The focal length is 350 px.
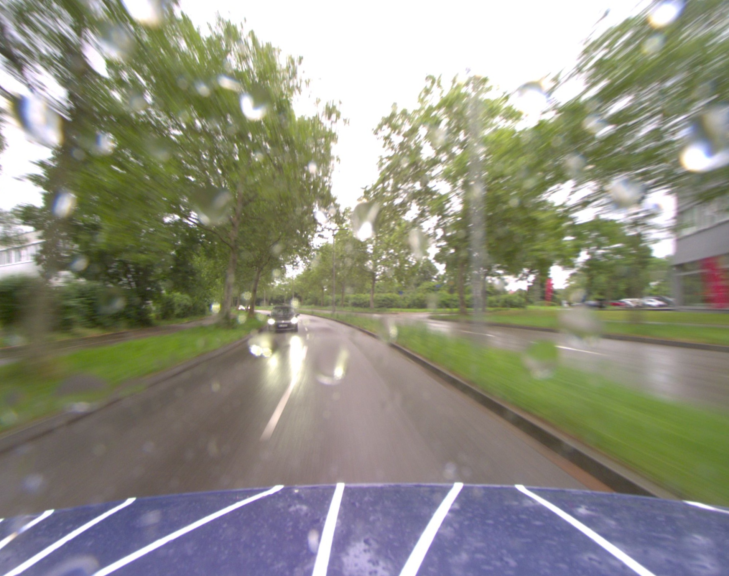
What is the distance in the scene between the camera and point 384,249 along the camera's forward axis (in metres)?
52.5

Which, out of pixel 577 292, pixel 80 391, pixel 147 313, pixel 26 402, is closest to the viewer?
pixel 26 402

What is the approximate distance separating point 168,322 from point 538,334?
90.1ft

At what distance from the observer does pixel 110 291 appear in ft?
67.7

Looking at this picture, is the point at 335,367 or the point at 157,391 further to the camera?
the point at 335,367

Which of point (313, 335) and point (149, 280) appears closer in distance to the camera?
point (313, 335)

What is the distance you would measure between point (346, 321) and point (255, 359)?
1727 centimetres

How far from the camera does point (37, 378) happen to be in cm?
625

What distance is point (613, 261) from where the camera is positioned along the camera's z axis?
39.7m

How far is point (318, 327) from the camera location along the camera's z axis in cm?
2490

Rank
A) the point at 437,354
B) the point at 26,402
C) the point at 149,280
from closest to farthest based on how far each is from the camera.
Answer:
the point at 26,402, the point at 437,354, the point at 149,280

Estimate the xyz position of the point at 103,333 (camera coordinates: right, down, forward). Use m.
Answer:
(-14.27, 2.50, 17.94)

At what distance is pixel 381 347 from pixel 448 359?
600 cm

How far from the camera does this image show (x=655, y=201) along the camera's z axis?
1476 cm

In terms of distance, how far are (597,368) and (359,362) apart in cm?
602

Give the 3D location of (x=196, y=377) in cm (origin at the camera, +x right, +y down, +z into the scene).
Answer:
(-428, 228, 844)

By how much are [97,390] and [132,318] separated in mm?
18804

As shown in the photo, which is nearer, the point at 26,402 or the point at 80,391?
the point at 26,402

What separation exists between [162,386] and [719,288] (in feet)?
81.4

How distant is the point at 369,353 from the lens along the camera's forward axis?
12000mm

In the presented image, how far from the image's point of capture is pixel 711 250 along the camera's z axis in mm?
21430

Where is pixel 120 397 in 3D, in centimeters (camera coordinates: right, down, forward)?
(-457, 204, 608)

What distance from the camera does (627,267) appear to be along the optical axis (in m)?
37.7
